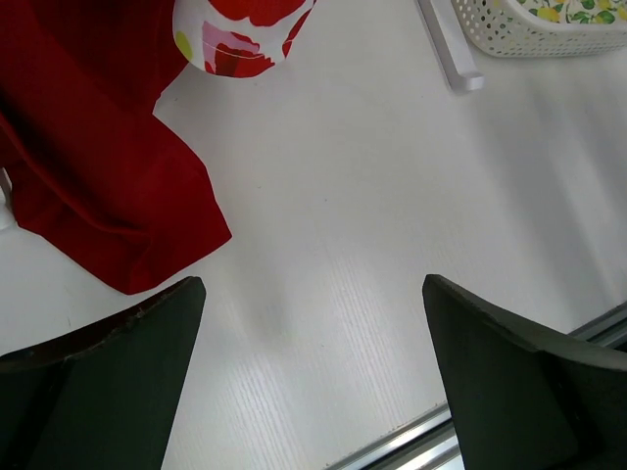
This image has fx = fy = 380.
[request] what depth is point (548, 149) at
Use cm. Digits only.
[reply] 49.8
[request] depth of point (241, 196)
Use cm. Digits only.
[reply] 37.2
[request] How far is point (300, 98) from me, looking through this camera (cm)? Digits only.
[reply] 41.3
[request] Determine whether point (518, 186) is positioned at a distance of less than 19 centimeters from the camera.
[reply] no
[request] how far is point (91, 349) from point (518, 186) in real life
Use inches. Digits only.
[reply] 19.6
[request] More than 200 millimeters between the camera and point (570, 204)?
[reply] yes
